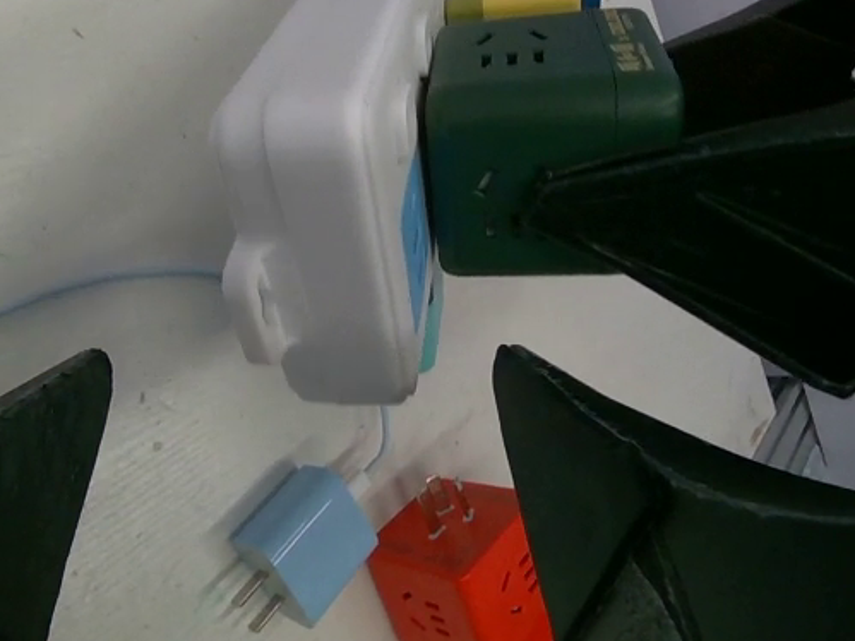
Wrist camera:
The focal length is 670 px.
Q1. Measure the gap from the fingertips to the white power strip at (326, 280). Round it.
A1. ~3 cm

